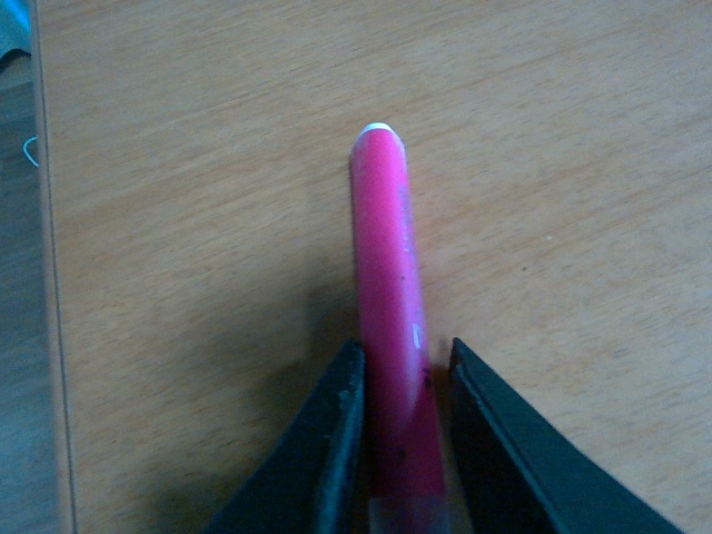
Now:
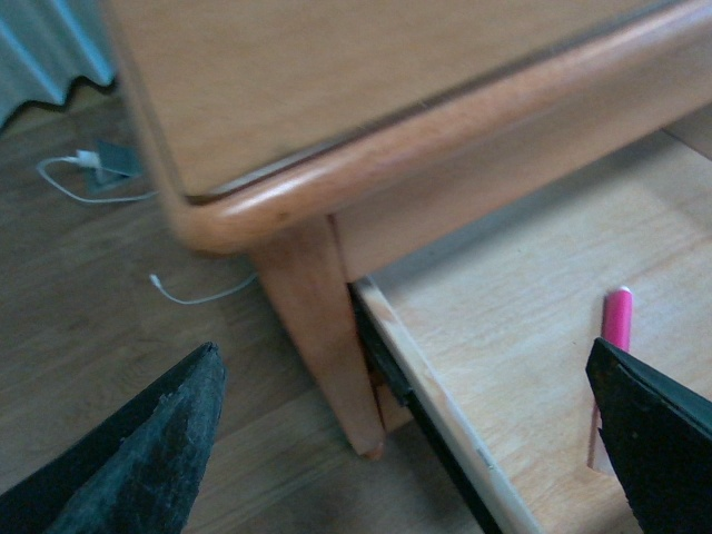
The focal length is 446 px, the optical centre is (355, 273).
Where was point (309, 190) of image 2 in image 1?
out of view
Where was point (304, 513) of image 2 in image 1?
out of view
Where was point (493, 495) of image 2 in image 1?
out of view
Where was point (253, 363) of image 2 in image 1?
hidden
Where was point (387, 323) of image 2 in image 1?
out of view
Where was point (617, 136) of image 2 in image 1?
out of view
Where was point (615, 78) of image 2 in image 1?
out of view
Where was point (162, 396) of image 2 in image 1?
on the gripper
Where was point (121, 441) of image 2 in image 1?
on the gripper
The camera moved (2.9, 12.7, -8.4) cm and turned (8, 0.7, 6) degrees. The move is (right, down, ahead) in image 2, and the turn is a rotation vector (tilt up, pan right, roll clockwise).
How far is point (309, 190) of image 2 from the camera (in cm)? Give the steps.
Same point in image 1: out of view, so can't triangulate
Estimated depth ≈ 15.8 cm
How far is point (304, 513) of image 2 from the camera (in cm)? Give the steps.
Same point in image 1: out of view, so can't triangulate
Estimated depth ≈ 56.1 cm
